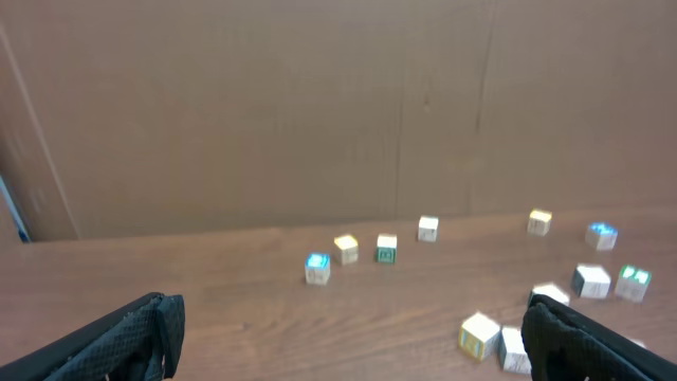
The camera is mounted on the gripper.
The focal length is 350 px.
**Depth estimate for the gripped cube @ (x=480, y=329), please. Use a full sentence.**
From the lens, the gripped cube @ (x=480, y=329) is about 14.6in away.

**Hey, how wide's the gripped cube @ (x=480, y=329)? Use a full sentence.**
For the gripped cube @ (x=480, y=329), the width is 1.7in.

